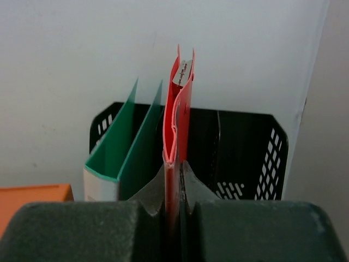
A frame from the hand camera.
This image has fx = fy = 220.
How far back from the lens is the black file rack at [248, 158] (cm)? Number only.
33.6

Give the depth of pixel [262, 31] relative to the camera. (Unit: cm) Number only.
32.4

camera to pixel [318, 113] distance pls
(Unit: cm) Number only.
34.1

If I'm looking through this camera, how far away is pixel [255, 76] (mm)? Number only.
350

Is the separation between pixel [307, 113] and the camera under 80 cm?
yes

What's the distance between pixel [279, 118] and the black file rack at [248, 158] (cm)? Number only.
10.6

